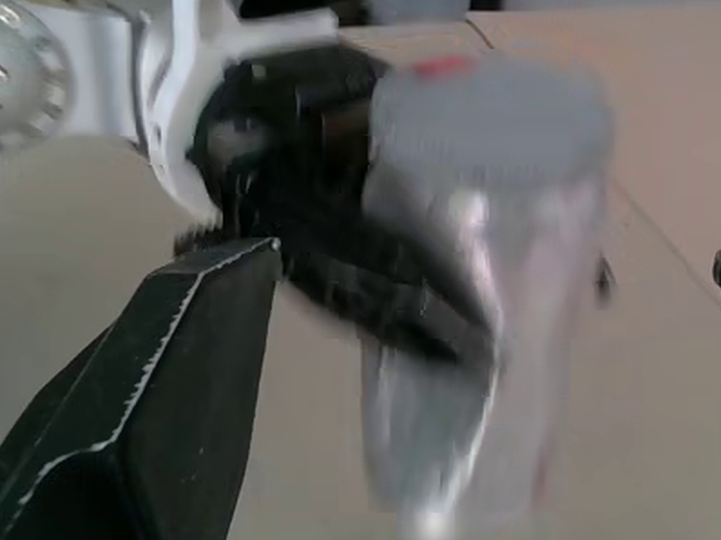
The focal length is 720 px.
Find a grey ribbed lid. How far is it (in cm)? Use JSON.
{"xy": [529, 131], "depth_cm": 13.7}
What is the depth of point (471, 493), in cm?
14.2
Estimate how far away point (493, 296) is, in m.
0.125
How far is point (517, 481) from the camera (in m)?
0.148
